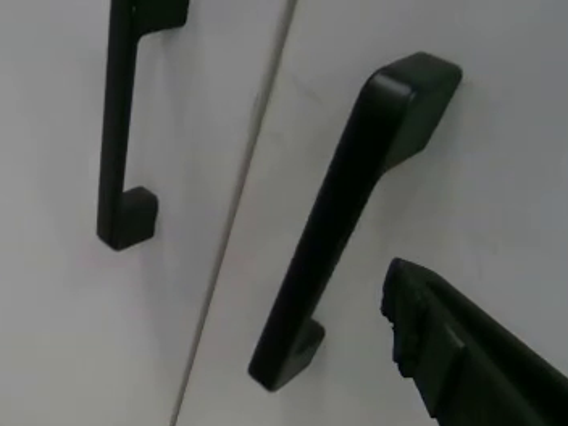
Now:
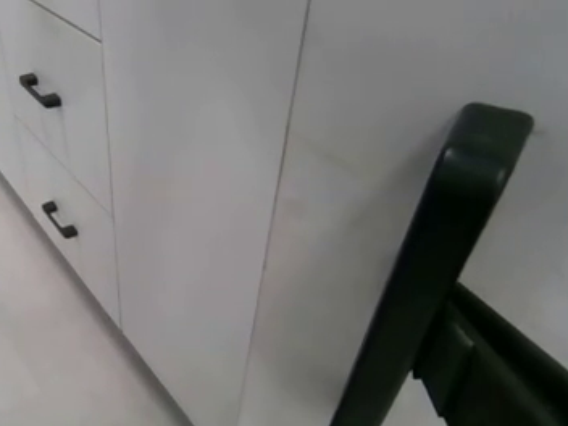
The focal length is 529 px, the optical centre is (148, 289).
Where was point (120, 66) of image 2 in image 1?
out of view
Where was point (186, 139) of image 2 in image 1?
out of view
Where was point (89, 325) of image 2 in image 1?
out of view
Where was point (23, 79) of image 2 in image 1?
out of view
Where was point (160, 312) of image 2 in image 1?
out of view
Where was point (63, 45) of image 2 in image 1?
out of view
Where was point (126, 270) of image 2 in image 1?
out of view
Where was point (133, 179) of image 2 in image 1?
out of view
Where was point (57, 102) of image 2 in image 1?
out of view
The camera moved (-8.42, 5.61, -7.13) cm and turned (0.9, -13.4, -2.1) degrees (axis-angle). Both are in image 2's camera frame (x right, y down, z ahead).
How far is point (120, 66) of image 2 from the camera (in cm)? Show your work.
In image 1: out of view, so can't triangulate
Depth ~ 51.5 cm
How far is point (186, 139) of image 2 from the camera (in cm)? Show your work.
In image 1: out of view, so can't triangulate
Depth ~ 45.3 cm
